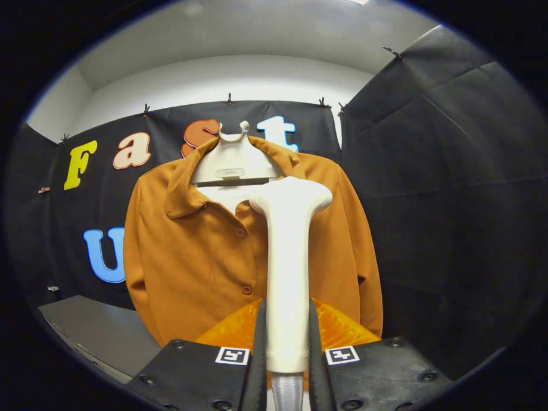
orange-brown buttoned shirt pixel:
(189, 255)
